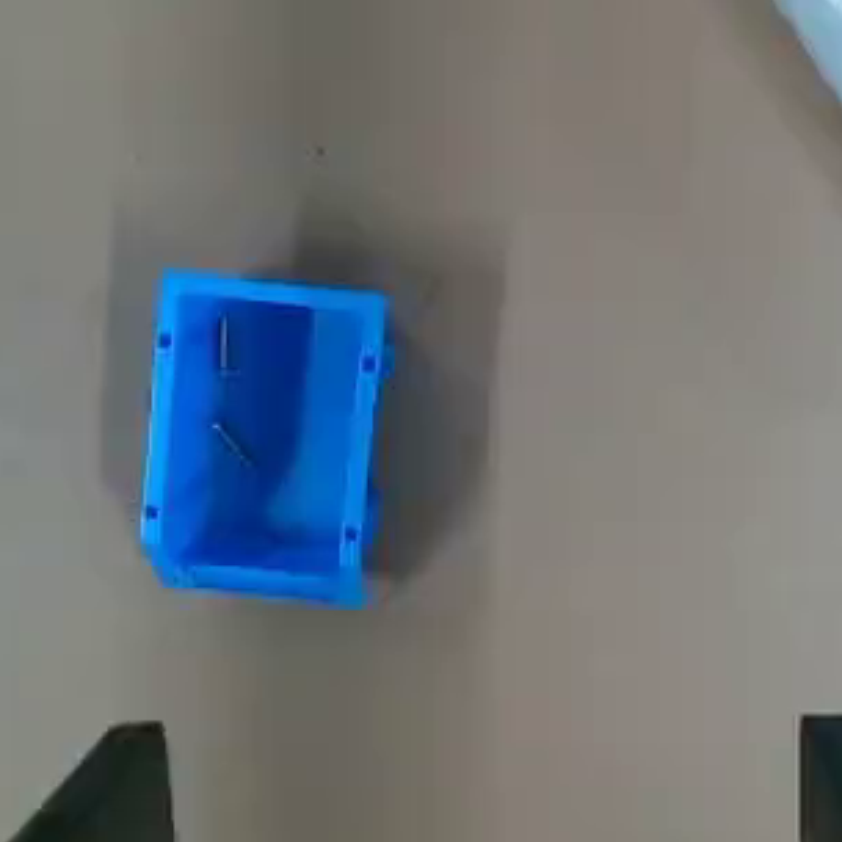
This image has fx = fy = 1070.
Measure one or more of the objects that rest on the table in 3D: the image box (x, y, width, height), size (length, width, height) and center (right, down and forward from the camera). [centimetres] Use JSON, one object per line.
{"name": "blue plastic bin", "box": [141, 271, 245, 336], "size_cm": [17.1, 11.3, 7.6], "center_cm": [-7.6, 1.0, 59.2]}

